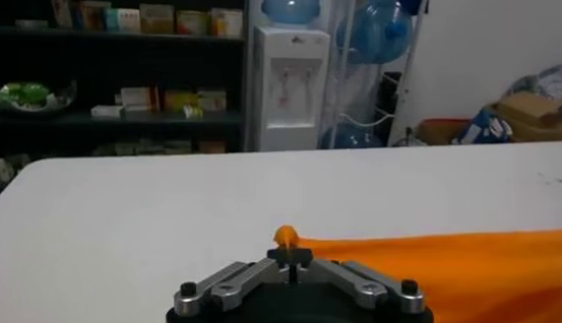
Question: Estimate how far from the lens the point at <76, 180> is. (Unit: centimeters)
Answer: 46.5

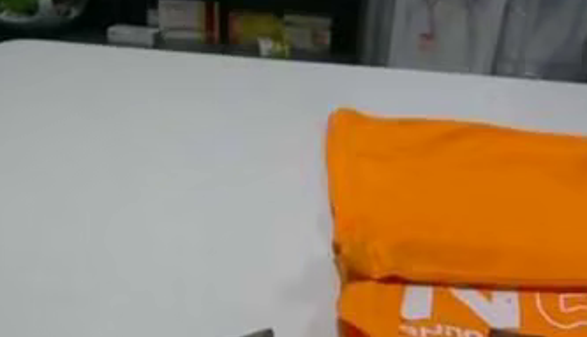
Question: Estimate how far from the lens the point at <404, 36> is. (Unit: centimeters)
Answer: 155.1

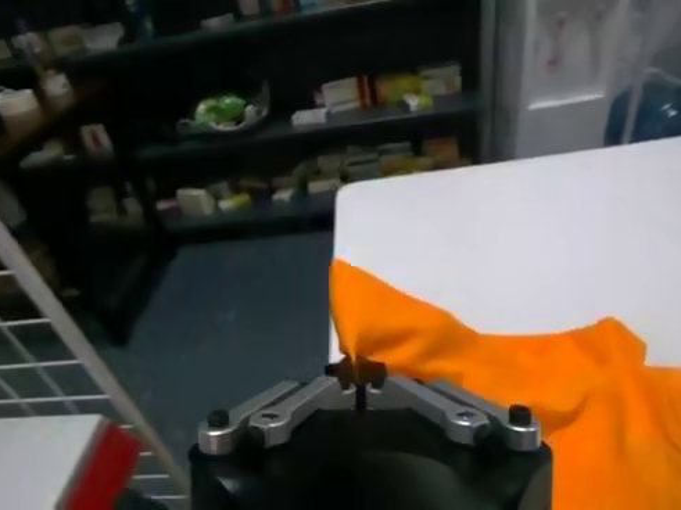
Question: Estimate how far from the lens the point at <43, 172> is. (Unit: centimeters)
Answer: 189.0

